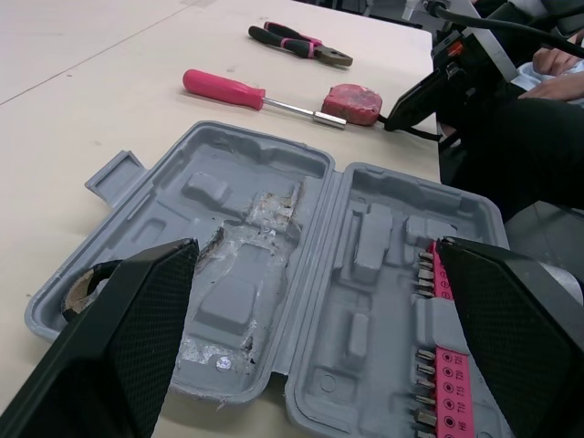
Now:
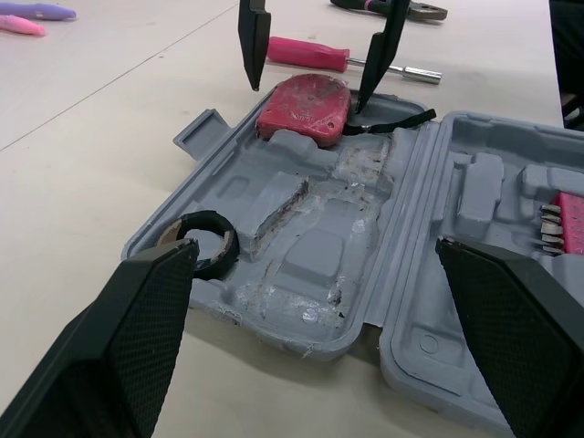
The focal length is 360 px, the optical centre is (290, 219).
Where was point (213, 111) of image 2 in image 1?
[129, 153]
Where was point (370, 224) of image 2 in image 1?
[279, 270]
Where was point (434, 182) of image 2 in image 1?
[336, 231]
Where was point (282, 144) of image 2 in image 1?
[199, 188]
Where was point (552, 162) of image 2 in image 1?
[430, 210]
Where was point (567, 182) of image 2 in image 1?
[438, 232]
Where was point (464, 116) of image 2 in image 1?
[363, 168]
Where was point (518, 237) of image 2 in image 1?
[402, 280]
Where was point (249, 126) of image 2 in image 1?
[166, 167]
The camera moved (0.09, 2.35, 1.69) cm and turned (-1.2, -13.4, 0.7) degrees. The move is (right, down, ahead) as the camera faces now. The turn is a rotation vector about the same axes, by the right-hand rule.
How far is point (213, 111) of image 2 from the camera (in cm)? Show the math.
Same point in image 1: (129, 153)
Lens distortion: small
Without the rotation = (129, 153) rotated by (1.2, 13.4, -0.7) degrees = (221, 152)
Disparity in y = 152 - 111 = 41 px
Pixels from centre = 152 - 219 = -67 px
Depth = (focal length * move down - pixels from centre * move ahead) / disparity = (360 * 2.35 - (-67) * 1.69) / 41 = (846 - (-113.23)) / 41 = 959.23 / 41 = 23.4 cm
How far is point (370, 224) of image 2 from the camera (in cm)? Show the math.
Same point in image 1: (279, 270)
Lens distortion: small
Without the rotation = (279, 270) rotated by (1.2, 13.4, -0.7) degrees = (365, 263)
Disparity in y = 263 - 224 = 39 px
Pixels from centre = 263 - 219 = 44 px
Depth = (focal length * move down - pixels from centre * move ahead) / disparity = (360 * 2.35 - 44 * 1.69) / 39 = (846 - 74.36) / 39 = 771.64 / 39 = 19.8 cm
